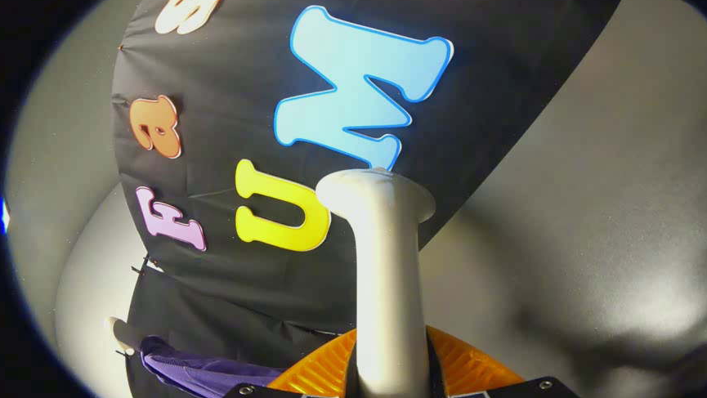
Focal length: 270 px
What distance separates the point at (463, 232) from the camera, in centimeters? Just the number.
27.6
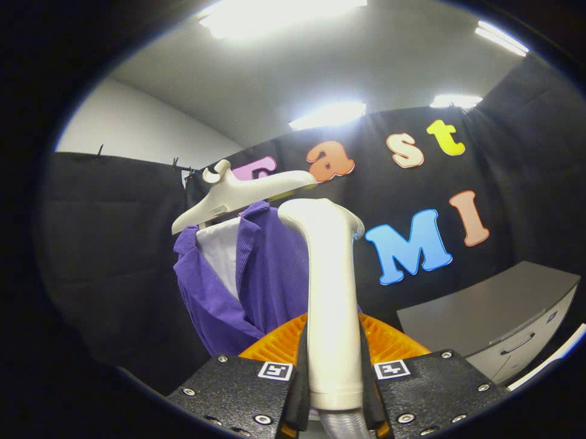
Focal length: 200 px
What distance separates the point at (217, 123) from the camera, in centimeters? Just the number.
274.4
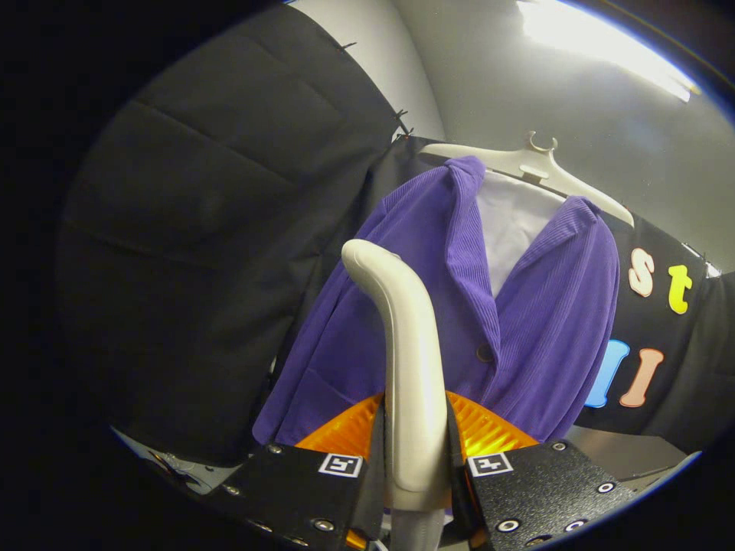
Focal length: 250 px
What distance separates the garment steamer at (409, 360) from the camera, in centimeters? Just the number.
11.1
